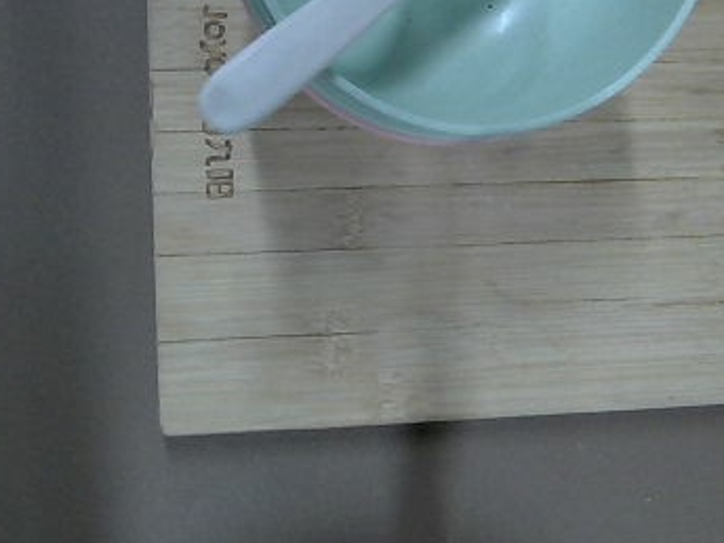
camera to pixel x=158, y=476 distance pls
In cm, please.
36.0 cm
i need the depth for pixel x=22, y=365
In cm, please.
35.4 cm
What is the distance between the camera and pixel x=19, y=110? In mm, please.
352 mm
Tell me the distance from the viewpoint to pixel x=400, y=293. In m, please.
0.359 m
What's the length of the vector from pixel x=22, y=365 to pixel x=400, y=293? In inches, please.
5.5 in
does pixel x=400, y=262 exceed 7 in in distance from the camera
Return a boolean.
True
